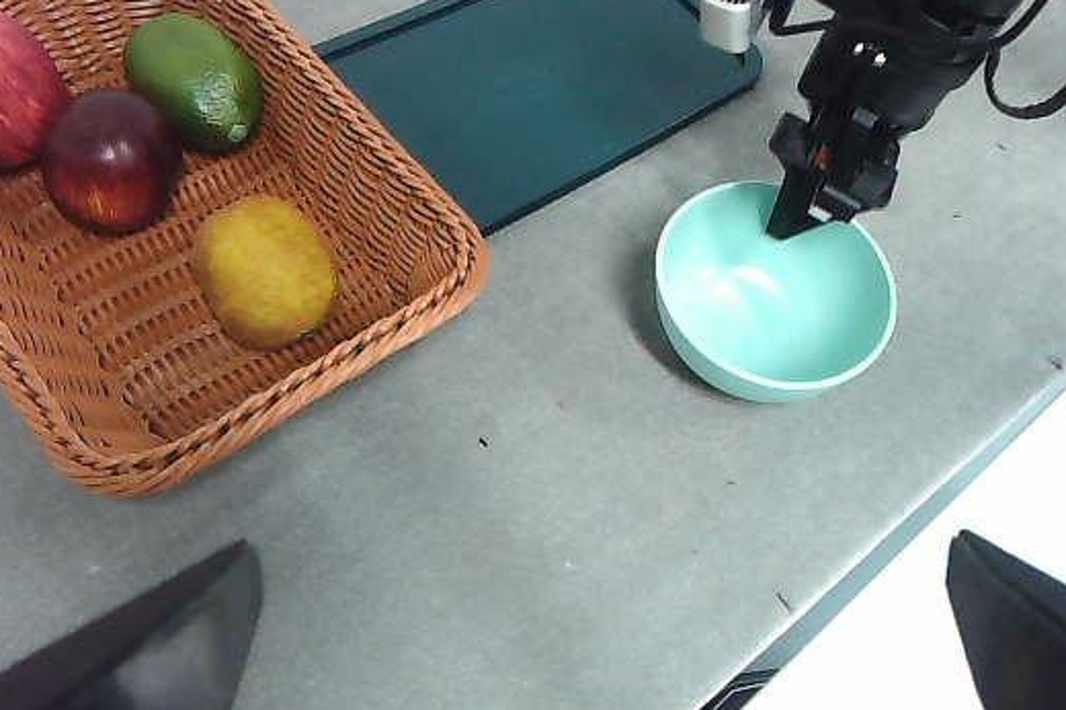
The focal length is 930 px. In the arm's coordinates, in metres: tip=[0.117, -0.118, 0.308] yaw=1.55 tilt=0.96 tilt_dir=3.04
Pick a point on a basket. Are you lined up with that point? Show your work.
Basket: at (62, 399)
Spot straight below the gripper: below the picture
Error right in the picture ~ -0.194 m
Error up in the picture ~ 0.143 m
Picture right, in the arm's axes = (cos(yaw), sin(yaw)) = (cos(1.55), sin(1.55)) = (0.021, 1.000)
Picture up, in the arm's axes = (-sin(yaw), cos(yaw)) = (-1.000, 0.021)
Move = error right * picture right + error up * picture up = -0.194 * (0.021, 1.000) + 0.143 * (-1.000, 0.021) = (-0.147, -0.191) m
New position = tip + move = (0.117, -0.118) + (-0.147, -0.191) = (-0.030, -0.309) m
Distance to move = sqrt((-0.147)**2 + (-0.191)**2) = 0.241 m
Lined up (within 0.02 m)? 0.241 >= 0.02, so no
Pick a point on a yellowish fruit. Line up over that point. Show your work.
Yellowish fruit: at (265, 269)
Spot straight below the gripper: below the picture
Error right in the picture ~ -0.129 m
Error up in the picture ~ 0.210 m
Picture right, in the arm's axes = (cos(yaw), sin(yaw)) = (cos(1.55), sin(1.55)) = (0.021, 1.000)
Picture up, in the arm's axes = (-sin(yaw), cos(yaw)) = (-1.000, 0.021)
Move = error right * picture right + error up * picture up = -0.129 * (0.021, 1.000) + 0.210 * (-1.000, 0.021) = (-0.213, -0.125) m
New position = tip + move = (0.117, -0.118) + (-0.213, -0.125) = (-0.096, -0.243) m
Distance to move = sqrt((-0.213)**2 + (-0.125)**2) = 0.247 m
Lined up to begin with (within 0.02 m)? 0.247 >= 0.02, so no
